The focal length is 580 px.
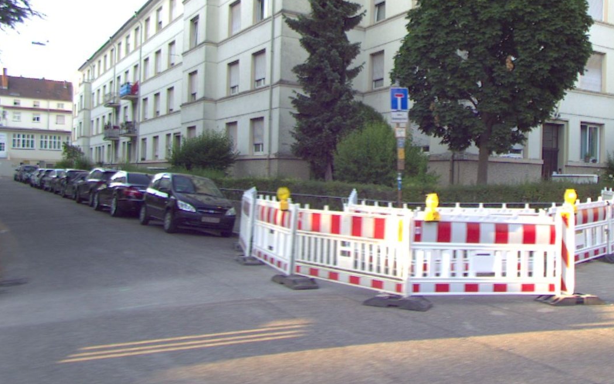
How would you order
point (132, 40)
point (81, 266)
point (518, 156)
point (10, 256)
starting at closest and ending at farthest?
point (81, 266) < point (10, 256) < point (518, 156) < point (132, 40)

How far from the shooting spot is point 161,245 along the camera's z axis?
11.8m

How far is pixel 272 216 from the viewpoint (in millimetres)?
9150

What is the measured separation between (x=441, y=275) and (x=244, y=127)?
72.1ft

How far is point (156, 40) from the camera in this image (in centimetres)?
4265

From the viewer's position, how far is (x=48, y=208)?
810 inches

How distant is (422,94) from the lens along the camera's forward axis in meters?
16.0

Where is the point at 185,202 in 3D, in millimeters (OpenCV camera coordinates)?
(-2969, 244, 14599)

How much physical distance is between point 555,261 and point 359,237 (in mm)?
2662

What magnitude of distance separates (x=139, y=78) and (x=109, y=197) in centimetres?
3005

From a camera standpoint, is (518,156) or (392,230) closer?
(392,230)

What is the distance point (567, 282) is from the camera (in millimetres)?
7337

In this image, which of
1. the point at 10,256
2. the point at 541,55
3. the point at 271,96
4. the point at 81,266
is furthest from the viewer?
the point at 271,96

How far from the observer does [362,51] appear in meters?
27.1

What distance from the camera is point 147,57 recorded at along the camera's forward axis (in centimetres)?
4459

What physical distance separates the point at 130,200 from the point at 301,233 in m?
11.3

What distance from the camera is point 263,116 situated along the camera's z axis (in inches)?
1035

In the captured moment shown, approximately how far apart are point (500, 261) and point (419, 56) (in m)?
7.71

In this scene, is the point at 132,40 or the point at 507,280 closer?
the point at 507,280

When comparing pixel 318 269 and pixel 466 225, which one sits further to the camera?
pixel 318 269

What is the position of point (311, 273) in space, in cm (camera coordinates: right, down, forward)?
(7, 107, 803)

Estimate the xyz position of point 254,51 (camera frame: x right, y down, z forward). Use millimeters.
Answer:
(-2453, -6454, 27612)

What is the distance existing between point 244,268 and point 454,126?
8375 mm
